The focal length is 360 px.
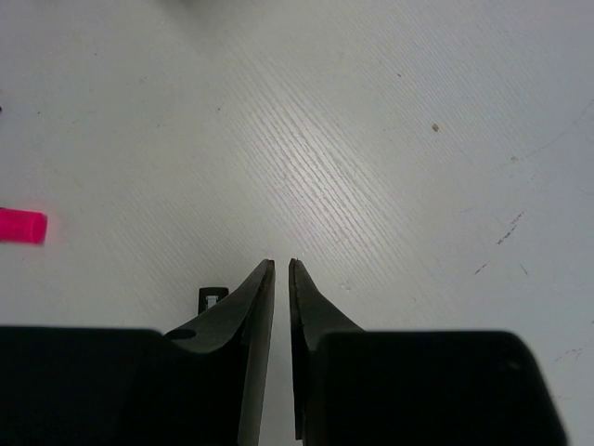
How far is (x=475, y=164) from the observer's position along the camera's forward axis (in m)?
0.31

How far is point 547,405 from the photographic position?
3.0 cm

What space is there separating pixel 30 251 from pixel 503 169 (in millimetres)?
411

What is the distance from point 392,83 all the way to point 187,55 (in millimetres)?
178

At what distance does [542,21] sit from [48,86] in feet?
1.43

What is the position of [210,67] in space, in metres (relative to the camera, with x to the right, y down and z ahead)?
(-0.075, -0.139, 0.311)

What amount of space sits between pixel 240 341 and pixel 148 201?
26.2cm

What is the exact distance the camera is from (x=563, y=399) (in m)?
0.31

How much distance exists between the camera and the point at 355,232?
309mm

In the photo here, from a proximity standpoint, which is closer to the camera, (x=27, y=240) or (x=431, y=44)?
(x=27, y=240)

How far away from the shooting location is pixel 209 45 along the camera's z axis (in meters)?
0.31

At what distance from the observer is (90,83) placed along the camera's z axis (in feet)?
1.01

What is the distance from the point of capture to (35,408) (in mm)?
30

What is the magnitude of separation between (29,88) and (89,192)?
0.10 metres

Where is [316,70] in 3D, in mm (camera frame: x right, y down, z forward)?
(17, -137, 313)

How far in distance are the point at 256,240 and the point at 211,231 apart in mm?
39

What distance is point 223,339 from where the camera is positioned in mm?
73

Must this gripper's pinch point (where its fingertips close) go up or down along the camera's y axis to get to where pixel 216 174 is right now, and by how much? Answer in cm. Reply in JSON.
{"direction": "up", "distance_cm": 6.3}

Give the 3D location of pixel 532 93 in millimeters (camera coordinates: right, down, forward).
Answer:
(206, -119, 316)

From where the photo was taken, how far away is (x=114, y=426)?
0.03m

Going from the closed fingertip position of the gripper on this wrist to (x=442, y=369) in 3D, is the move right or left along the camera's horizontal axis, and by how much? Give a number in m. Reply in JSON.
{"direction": "right", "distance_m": 0.019}

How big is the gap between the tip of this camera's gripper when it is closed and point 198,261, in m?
0.17

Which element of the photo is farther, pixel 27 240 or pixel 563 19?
pixel 563 19

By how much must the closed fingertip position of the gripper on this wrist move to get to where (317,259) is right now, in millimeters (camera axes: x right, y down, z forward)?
(24, 10, 158)
